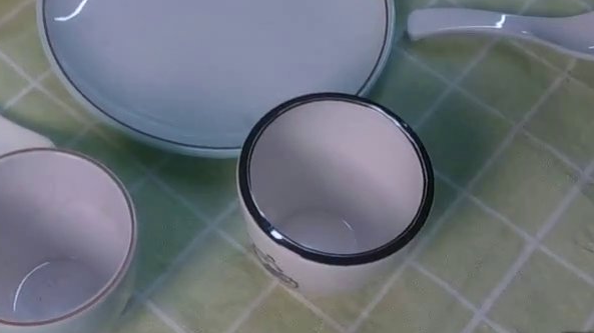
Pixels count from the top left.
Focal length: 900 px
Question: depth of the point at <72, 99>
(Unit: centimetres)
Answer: 44.7cm

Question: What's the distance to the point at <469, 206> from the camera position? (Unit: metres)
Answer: 0.440m

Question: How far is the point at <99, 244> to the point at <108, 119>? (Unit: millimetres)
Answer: 63mm

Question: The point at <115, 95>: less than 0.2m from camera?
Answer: No

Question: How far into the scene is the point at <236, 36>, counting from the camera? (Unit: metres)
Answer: 0.471m

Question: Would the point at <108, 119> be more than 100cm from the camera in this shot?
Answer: No

